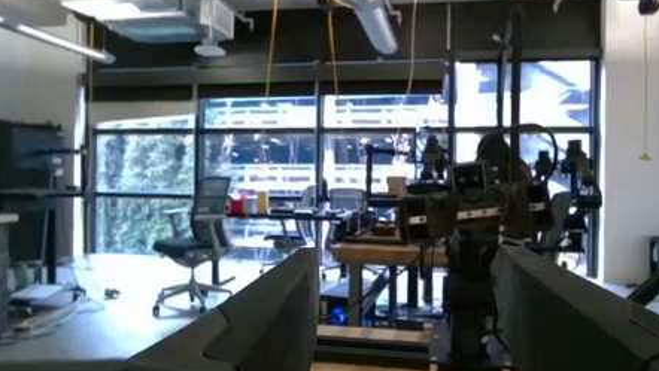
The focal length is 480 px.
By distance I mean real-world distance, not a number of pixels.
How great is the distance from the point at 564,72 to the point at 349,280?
3767mm

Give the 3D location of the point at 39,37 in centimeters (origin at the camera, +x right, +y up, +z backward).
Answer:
(-273.7, 139.8, -470.1)

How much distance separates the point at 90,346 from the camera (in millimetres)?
3396

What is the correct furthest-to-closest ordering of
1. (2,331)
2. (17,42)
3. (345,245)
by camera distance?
(17,42) → (2,331) → (345,245)

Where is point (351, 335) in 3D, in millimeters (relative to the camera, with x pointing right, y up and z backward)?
(41, -278, -892)

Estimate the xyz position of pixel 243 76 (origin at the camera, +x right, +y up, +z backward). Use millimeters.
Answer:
(-925, 1185, -5316)

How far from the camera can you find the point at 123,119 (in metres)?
5.52

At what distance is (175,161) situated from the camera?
5360 millimetres

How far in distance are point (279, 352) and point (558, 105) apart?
522.2 centimetres

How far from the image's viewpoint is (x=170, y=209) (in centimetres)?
531.6

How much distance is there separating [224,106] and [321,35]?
130.2 centimetres

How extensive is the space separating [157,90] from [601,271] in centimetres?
493.4

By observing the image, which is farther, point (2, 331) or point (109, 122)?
point (109, 122)

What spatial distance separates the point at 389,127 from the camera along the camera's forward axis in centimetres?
494.1

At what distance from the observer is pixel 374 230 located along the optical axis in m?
2.32

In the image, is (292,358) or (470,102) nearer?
(292,358)

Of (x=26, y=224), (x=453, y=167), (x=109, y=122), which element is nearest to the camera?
(x=453, y=167)

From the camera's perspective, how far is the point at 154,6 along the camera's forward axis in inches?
178.70

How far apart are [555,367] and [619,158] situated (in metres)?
5.00

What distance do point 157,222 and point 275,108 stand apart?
1774 mm

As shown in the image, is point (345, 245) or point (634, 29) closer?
point (345, 245)

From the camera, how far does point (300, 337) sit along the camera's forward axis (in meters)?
0.09

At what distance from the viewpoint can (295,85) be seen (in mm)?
5201
